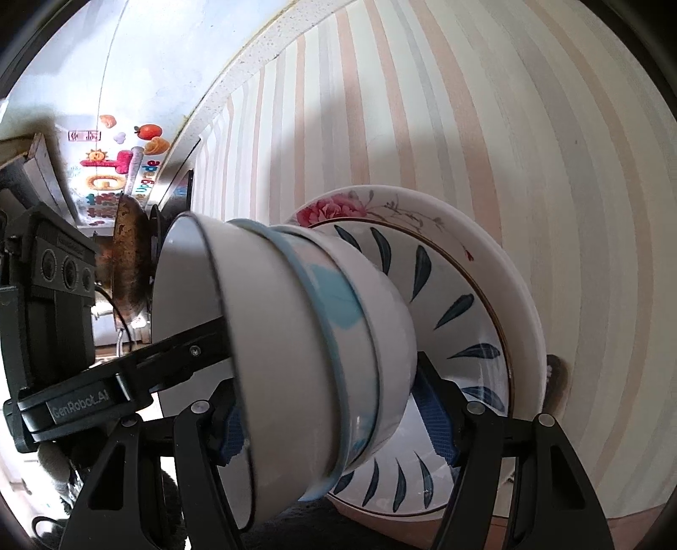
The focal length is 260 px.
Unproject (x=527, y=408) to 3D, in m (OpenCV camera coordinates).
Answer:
(0.079, 0.051, 0.078)

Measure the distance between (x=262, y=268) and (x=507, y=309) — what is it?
9.0cm

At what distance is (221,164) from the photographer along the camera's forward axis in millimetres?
316

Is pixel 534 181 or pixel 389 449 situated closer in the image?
pixel 534 181

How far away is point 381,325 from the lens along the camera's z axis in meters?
0.09

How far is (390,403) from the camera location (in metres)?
0.09

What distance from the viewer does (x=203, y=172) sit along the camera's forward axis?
0.37 meters

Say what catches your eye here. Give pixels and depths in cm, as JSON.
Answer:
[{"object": "flower plate", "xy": [423, 212], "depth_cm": 10.5}, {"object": "pan", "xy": [127, 254], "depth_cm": 34.1}, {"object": "blue-leaf plate", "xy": [457, 313], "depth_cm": 10.4}]

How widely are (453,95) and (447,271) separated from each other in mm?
114

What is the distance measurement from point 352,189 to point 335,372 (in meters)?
0.09

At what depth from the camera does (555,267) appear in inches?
3.73

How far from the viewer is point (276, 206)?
232mm

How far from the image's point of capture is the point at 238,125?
0.29m

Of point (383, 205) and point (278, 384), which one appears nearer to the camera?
point (278, 384)

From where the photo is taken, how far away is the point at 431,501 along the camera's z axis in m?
0.11

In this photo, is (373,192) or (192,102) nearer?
(373,192)

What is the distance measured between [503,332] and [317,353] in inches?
2.89

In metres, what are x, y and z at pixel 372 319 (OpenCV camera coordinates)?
(0.012, 0.011, 0.088)
